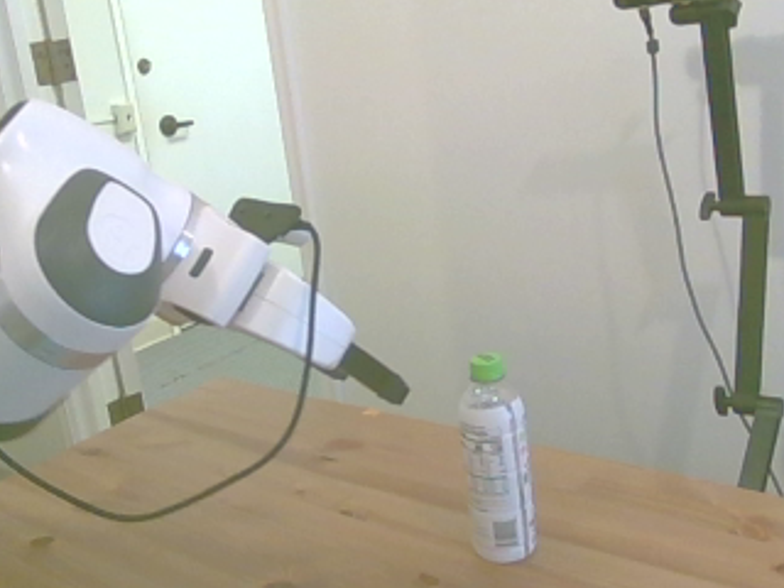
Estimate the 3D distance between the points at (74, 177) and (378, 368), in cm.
26.7
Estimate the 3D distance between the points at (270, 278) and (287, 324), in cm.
3.3
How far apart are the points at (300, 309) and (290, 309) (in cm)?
0.7
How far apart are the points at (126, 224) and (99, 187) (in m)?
0.027
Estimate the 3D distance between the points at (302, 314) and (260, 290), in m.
0.032
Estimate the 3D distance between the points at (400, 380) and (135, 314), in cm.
24.9
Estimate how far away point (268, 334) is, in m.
0.627
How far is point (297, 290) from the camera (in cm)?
63.3
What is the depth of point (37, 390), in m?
0.582
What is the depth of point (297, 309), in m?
0.633
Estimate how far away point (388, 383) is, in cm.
73.4
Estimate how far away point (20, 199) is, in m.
0.566
